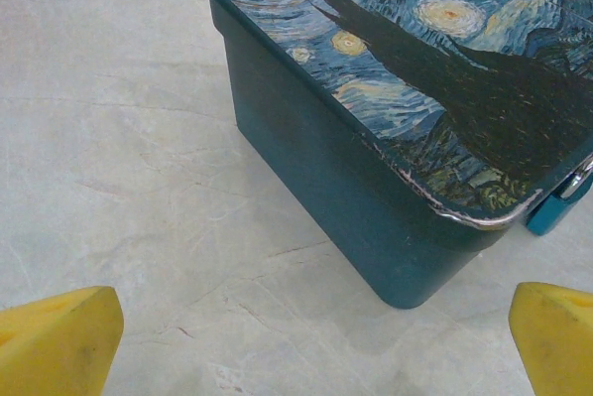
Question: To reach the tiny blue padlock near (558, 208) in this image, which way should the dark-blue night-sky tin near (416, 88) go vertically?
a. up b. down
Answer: b

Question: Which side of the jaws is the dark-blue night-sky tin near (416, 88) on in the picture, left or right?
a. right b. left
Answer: a

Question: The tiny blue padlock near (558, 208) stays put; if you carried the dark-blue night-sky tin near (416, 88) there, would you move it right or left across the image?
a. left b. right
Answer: b

